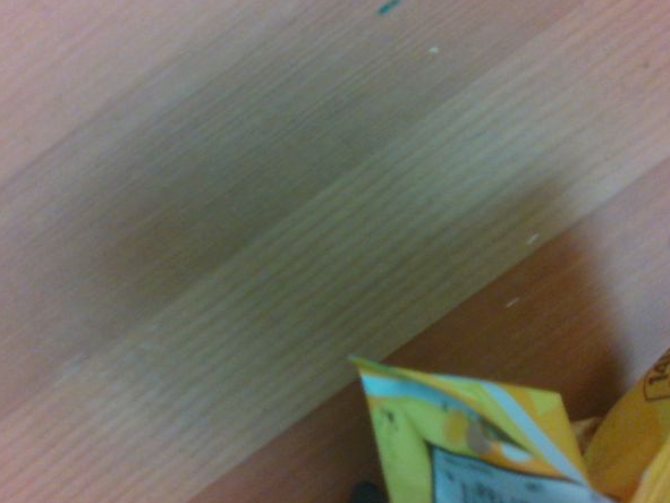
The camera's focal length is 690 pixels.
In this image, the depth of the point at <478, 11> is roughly 5.5 inches.
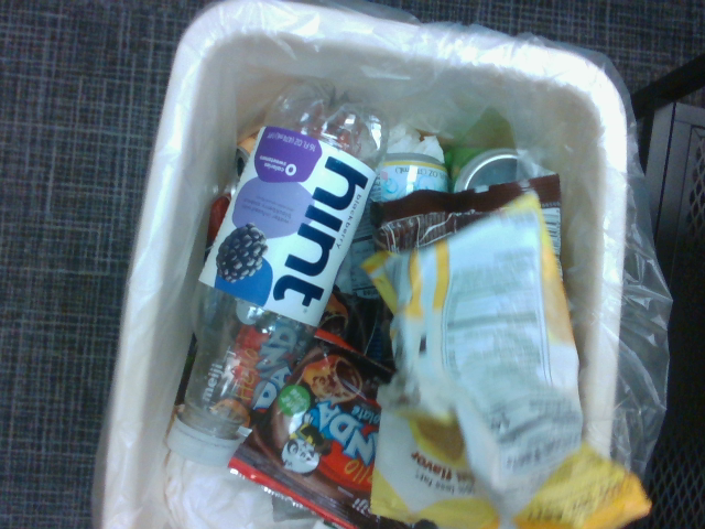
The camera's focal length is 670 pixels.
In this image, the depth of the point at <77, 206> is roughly 19.9 inches.
